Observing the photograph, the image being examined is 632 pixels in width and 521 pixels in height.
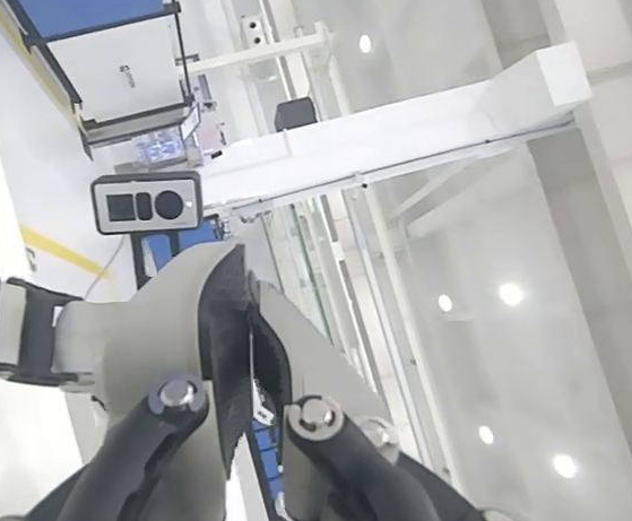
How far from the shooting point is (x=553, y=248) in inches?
144.47

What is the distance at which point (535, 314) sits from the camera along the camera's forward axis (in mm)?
3921

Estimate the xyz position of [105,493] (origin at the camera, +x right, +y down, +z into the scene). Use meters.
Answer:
(-0.031, 0.035, 0.071)

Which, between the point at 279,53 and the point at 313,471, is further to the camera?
the point at 279,53

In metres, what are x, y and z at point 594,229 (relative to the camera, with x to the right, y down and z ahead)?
(1.711, -0.185, 3.449)

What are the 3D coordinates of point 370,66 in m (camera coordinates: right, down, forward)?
(0.472, -1.760, 4.813)

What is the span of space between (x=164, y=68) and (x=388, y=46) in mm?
1953

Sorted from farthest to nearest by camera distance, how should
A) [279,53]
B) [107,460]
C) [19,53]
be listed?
[279,53]
[19,53]
[107,460]

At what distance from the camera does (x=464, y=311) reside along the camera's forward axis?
4662 millimetres

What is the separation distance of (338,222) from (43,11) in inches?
135.05

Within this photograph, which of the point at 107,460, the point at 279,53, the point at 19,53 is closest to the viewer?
the point at 107,460

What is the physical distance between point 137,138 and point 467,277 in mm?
3028

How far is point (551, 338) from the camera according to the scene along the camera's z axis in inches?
150.99

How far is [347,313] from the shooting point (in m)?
5.403

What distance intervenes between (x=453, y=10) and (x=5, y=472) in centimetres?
412.6

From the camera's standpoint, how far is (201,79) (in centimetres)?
448.1

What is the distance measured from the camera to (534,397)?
4097mm

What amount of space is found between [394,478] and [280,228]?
17.638 ft

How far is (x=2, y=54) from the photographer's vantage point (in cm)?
243.2

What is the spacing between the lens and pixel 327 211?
547.8 centimetres

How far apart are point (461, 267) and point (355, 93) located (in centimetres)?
197.2

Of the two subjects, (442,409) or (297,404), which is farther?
(442,409)

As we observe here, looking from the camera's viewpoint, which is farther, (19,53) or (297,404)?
(19,53)
